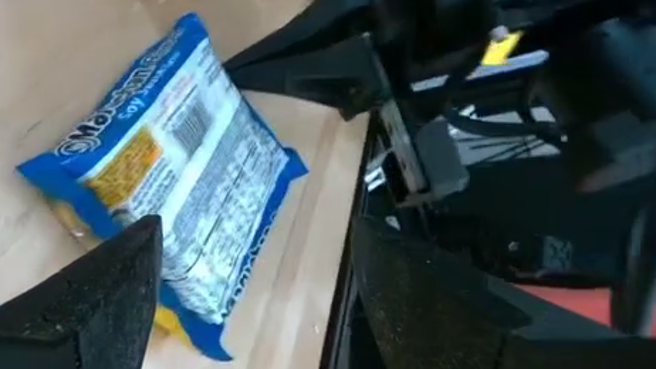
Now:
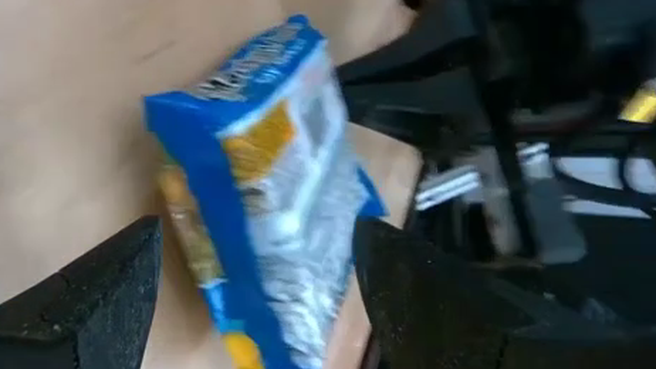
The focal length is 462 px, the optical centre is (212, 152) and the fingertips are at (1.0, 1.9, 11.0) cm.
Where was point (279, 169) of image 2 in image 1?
[141, 188]
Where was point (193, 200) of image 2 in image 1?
[85, 223]
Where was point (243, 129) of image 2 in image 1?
[100, 171]
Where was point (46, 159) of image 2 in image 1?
out of view
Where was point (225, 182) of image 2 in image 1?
[100, 209]
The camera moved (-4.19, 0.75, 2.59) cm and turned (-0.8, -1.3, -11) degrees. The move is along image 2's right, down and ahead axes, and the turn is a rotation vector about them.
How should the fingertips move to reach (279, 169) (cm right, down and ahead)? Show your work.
Same point in image 1: (141, 188)
Lens distortion: small
With the camera's turn undone = (141, 188) rotated by (0.8, 1.3, 11) degrees = (147, 168)
Shift in x = 147 - 279 = -132 px
Pixels from centre = 147 - 212 = -65 px
Depth = (focal length * move right - pixels from centre * move ahead) / shift = (462 * (-4.19) - (-65) * 2.59) / (-132) = (-1935.78 - (-168.35)) / (-132) = -1767.43 / (-132) = 13.4 cm
Right of the camera = (x - centre x) * depth / focal length = (279 - 212) * 13.4 / 462 = 1.9 cm
Down from the camera = (y - centre y) * depth / focal length = (169 - 152) * 13.4 / 462 = 0.5 cm
Offset = (right, down, depth) - fingertips = (1.9, 0.5, 13.4) - (1.0, 1.9, 11.0) = (0.9, -1.4, 2.4) cm
Between the fingers? no
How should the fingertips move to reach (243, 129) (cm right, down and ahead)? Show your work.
Same point in image 1: (100, 171)
Lens distortion: small
With the camera's turn undone = (100, 171) rotated by (0.8, 1.3, 11) degrees = (110, 144)
Shift in x = 110 - 243 = -133 px
Pixels from centre = 110 - 212 = -102 px
Depth = (focal length * move right - pixels from centre * move ahead) / shift = (462 * (-4.19) - (-102) * 2.59) / (-133) = (-1935.78 - (-264.18)) / (-133) = -1671.6 / (-133) = 12.6 cm
Right of the camera = (x - centre x) * depth / focal length = (243 - 212) * 12.6 / 462 = 0.8 cm
Down from the camera = (y - centre y) * depth / focal length = (129 - 152) * 12.6 / 462 = -0.6 cm
Offset = (right, down, depth) - fingertips = (0.8, -0.6, 12.6) - (1.0, 1.9, 11.0) = (-0.2, -2.5, 1.6) cm
Between the fingers? no
